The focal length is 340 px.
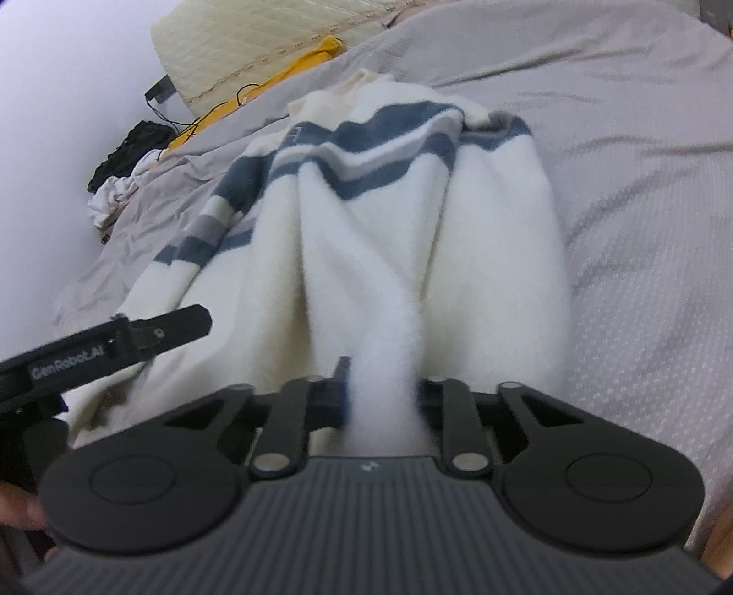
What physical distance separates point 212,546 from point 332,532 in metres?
0.02

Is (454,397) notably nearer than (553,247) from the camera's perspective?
Yes

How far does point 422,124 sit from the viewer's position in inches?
13.24

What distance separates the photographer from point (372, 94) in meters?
0.46

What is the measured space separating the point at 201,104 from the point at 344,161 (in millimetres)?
984

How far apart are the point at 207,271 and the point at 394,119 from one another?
29.4cm

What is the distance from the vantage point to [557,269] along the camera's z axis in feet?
0.54

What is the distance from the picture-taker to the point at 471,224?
0.20 m

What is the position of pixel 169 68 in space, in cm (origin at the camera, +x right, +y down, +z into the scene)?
(-73.3, -77.5, 85.3)

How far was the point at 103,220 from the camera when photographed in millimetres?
951

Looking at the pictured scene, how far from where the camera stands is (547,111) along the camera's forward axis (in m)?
0.32

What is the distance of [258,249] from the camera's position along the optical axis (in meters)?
0.25

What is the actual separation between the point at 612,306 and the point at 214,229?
0.44m

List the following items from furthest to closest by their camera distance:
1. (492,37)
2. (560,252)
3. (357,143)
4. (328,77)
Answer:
(328,77) → (492,37) → (357,143) → (560,252)

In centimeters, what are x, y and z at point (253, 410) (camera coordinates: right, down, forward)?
(-3.2, 3.4, 8.1)

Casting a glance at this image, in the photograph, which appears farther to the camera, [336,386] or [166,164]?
[166,164]

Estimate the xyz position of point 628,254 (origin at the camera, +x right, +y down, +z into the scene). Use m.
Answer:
(0.165, -0.019, 0.171)

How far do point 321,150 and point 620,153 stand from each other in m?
0.31

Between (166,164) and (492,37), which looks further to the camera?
(166,164)

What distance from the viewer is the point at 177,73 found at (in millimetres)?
871

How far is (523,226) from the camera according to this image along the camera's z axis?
18.9cm

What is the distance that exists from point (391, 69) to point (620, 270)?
0.59 meters

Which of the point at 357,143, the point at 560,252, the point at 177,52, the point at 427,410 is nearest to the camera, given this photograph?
the point at 427,410
